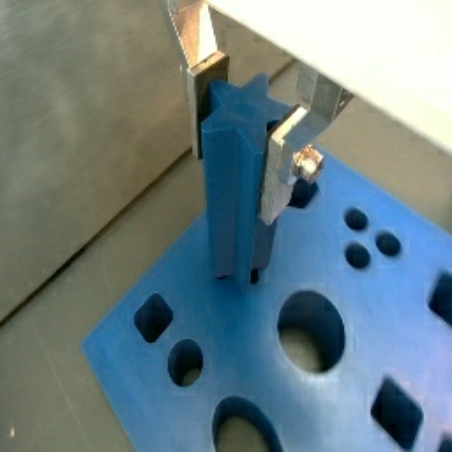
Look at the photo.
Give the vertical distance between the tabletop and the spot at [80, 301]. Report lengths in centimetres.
approximately 0.0cm
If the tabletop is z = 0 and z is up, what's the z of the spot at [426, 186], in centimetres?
approximately 0.0cm
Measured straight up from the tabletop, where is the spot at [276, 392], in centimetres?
approximately 4.9cm
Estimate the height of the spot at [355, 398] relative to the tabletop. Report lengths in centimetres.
approximately 4.9cm
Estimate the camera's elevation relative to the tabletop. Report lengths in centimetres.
approximately 22.4cm
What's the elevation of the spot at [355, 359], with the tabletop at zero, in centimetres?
approximately 4.9cm
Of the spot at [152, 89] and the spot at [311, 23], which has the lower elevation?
the spot at [152, 89]
